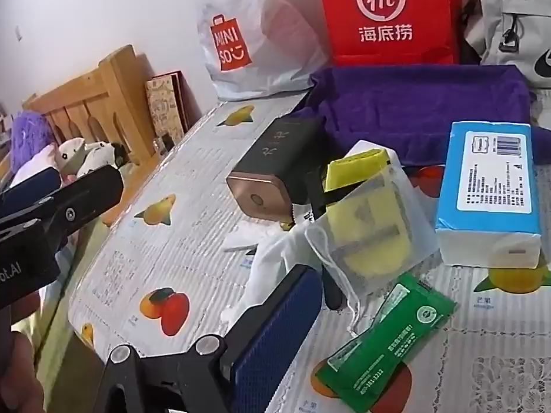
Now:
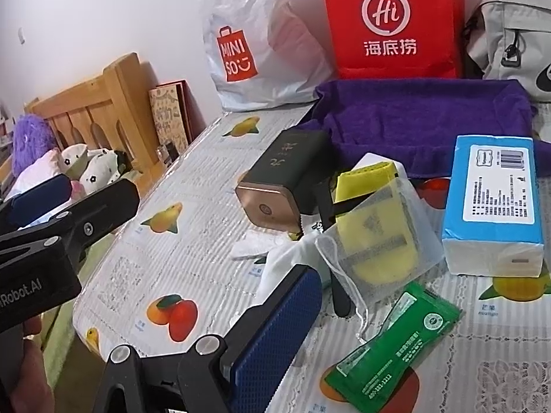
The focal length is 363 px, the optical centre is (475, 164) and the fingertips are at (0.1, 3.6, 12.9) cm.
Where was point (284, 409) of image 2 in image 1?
[275, 406]
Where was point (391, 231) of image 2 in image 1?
[383, 221]
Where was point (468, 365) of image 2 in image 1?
[463, 361]
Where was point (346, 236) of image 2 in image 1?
[337, 226]
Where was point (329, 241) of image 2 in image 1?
[319, 232]
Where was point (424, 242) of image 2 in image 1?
[417, 232]
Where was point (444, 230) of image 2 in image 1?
[438, 220]
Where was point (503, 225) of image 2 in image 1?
[498, 214]
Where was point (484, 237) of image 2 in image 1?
[479, 227]
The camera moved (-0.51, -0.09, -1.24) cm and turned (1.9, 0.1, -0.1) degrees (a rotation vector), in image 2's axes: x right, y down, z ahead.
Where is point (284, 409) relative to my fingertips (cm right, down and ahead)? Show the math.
In image 1: (275, 406)
Lens distortion: too large to triangulate
Depth: about 21.5 cm
Right of the camera: about -15.6 cm
Down from the camera: about 20.0 cm
Offset = (right, down, depth) - fingertips = (-15.6, 20.0, 21.5) - (0.1, 3.6, 12.9) = (-15.7, 16.4, 8.6) cm
Would the fingertips close on that exact spot? no
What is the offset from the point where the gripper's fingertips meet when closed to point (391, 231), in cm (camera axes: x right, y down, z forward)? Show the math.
In image 1: (383, 221)
Lens distortion: small
Corrected for the turn = (383, 221) rotated by (-1.9, -0.1, 0.1) degrees = (382, 233)
Parallax in x = 382 - 391 = -9 px, too small to triangulate
Depth: about 32.7 cm
Right of the camera: about -7.8 cm
Down from the camera: about 6.2 cm
Offset = (right, down, depth) - fingertips = (-7.8, 6.2, 32.7) - (0.1, 3.6, 12.9) = (-7.9, 2.6, 19.8) cm
Would the fingertips close on that exact spot? no
